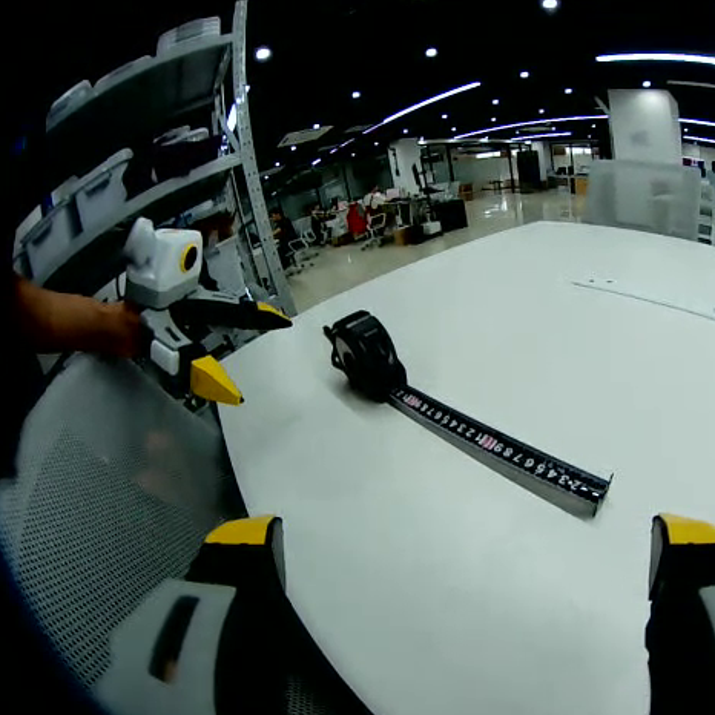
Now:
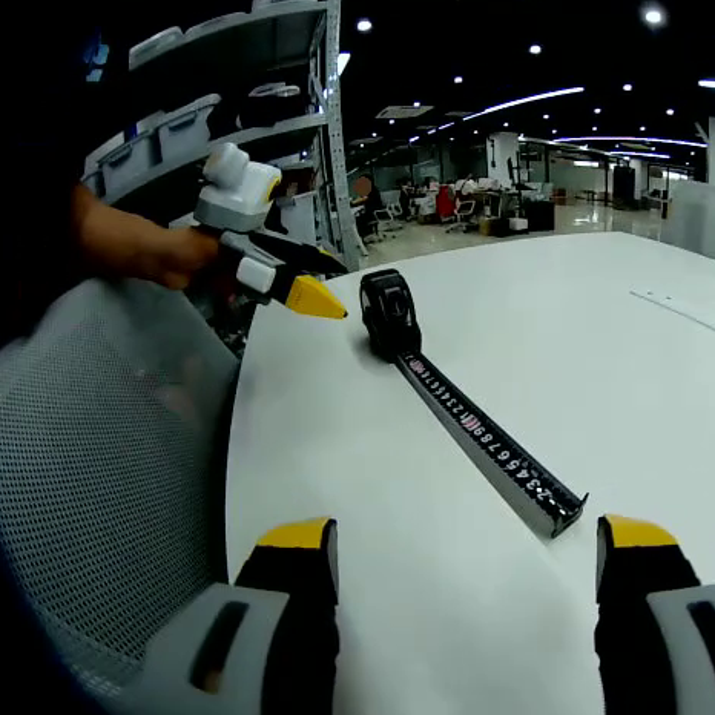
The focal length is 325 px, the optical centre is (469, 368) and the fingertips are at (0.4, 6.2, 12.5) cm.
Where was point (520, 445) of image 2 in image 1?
[540, 450]
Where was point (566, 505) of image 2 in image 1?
[597, 487]
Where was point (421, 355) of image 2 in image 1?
[410, 388]
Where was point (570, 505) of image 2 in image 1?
[599, 487]
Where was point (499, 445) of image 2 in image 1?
[521, 455]
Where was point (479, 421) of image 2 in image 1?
[495, 438]
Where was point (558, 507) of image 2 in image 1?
[590, 491]
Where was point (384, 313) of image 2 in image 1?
[367, 356]
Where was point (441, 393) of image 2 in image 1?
[447, 422]
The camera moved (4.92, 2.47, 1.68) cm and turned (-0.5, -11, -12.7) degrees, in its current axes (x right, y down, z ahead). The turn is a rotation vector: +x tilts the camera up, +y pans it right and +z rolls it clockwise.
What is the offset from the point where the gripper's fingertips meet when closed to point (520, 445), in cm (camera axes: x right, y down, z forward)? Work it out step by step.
Same point in image 1: (540, 450)
Lens distortion: small
Corrected for the turn = (540, 450) rotated by (0.5, 11, 12.7) degrees = (587, 473)
Parallax in x = 587 - 520 = 67 px
Pixels from centre = 587 - 469 = 118 px
Depth = (focal length * move right - pixels from centre * move ahead) / parallax = (325 * 4.92 - 118 * 1.68) / 67 = (1599 - 198.24) / 67 = 1400.76 / 67 = 20.9 cm
Right of the camera ≈ 3.4 cm
Down from the camera ≈ 5.1 cm
Offset = (right, down, depth) - fingertips = (3.4, 5.1, 20.9) - (0.4, 6.2, 12.5) = (3.0, -1.1, 8.4) cm
Between the fingers? no
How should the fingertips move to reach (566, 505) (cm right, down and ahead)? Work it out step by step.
Same point in image 1: (597, 487)
Lens distortion: large, but it has little effect on this depth
Corrected for the turn = (597, 487) rotated by (0.5, 11, 12.7) degrees = (642, 529)
Parallax in x = 642 - 566 = 76 px
Pixels from centre = 642 - 469 = 173 px
Depth = (focal length * move right - pixels from centre * move ahead) / parallax = (325 * 4.92 - 173 * 1.68) / 76 = (1599 - 290.64) / 76 = 1308.36 / 76 = 17.2 cm
Right of the camera ≈ 5.7 cm
Down from the camera ≈ 8.0 cm
Offset = (right, down, depth) - fingertips = (5.7, 8.0, 17.2) - (0.4, 6.2, 12.5) = (5.3, 1.8, 4.7) cm
Between the fingers? no
